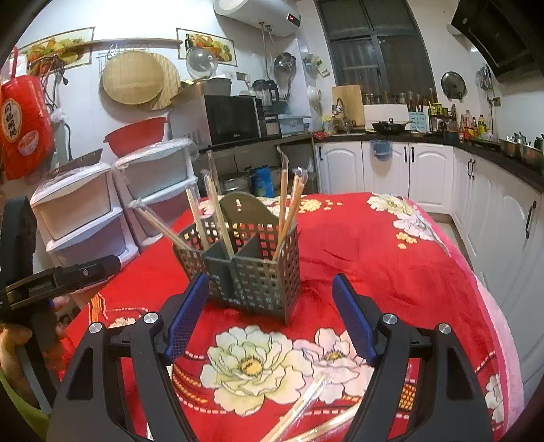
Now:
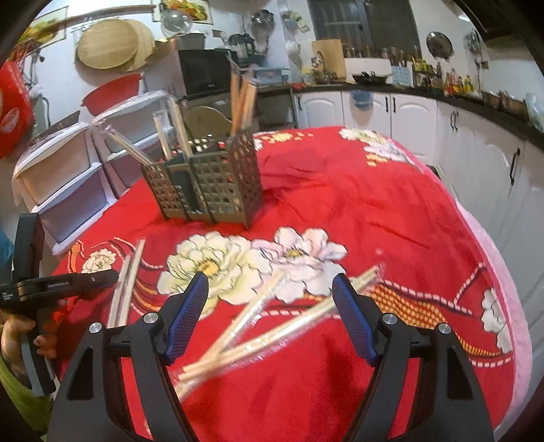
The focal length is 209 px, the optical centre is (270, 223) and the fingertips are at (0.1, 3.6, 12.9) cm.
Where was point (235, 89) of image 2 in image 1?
[284, 186]
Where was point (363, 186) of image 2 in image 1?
[395, 277]
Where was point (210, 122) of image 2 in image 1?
[250, 211]
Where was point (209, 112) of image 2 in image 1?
[250, 199]
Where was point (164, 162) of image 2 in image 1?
[201, 250]
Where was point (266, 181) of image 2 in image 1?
[302, 270]
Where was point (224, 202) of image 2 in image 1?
[266, 299]
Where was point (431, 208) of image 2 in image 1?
[455, 298]
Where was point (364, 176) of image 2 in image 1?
[395, 265]
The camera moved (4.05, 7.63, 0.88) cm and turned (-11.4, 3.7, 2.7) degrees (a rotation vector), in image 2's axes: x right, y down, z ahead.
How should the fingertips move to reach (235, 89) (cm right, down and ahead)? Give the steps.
Same point in image 1: (284, 186)
Lens distortion: too large to triangulate
Depth by eye ≈ 19.9 cm
Right of the camera ≈ -3.9 cm
Down from the camera ≈ -15.1 cm
Offset = (right, down, depth) - fingertips = (-3.9, -15.1, 19.9) - (0.1, 3.6, 12.9) = (-4.0, -18.7, 7.0) cm
Between the fingers? no
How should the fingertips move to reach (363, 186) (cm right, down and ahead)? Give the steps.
Same point in image 1: (395, 277)
Lens distortion: too large to triangulate
Depth by eye ≈ 29.2 cm
Right of the camera ≈ 14.1 cm
Down from the camera ≈ -5.7 cm
Offset = (right, down, depth) - fingertips = (14.1, -5.7, 29.2) - (0.1, 3.6, 12.9) = (14.0, -9.3, 16.3) cm
Between the fingers? no
